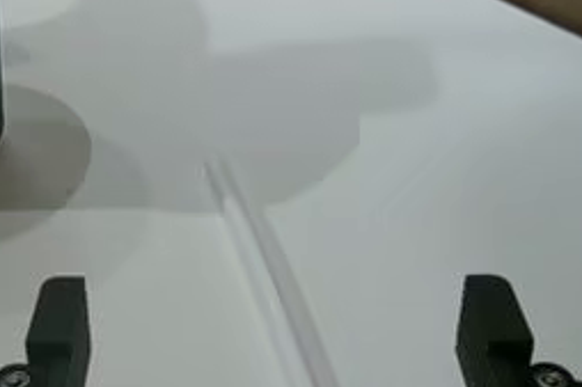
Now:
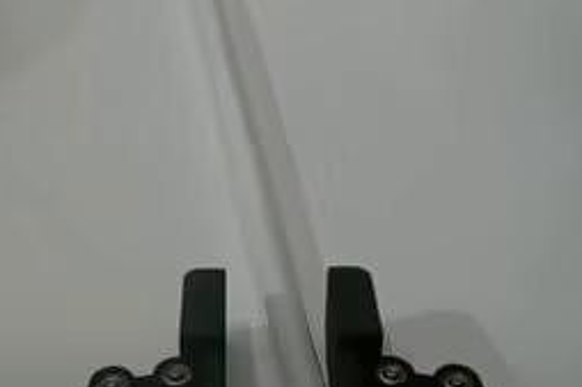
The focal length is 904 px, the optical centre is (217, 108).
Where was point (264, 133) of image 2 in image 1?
[292, 327]
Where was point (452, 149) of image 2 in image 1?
[431, 333]
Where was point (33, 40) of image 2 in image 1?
[107, 256]
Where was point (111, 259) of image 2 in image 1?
out of view
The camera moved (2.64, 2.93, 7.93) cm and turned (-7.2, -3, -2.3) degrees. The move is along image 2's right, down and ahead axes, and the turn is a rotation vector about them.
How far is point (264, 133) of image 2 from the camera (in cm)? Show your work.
Match in image 1: (292, 327)
Lens distortion: small
Without the rotation = (292, 327) rotated by (7.2, 3, 2.3) degrees = (331, 214)
Parallax in y = 214 - 133 = 81 px
Pixels from centre = 214 - 108 = 106 px
Depth = (focal length * move down - pixels from centre * move ahead) / parallax = (904 * 2.93 - 106 * 7.93) / 81 = (2648.72 - 840.58) / 81 = 1808.14 / 81 = 22.3 cm
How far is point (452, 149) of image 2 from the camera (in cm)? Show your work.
Match in image 1: (431, 333)
Lens distortion: small
Without the rotation = (431, 333) rotated by (7.2, 3, 2.3) degrees = (469, 227)
Parallax in y = 227 - 149 = 78 px
Pixels from centre = 227 - 108 = 119 px
Depth = (focal length * move down - pixels from centre * move ahead) / parallax = (904 * 2.93 - 119 * 7.93) / 78 = (2648.72 - 943.67) / 78 = 1705.05 / 78 = 21.9 cm
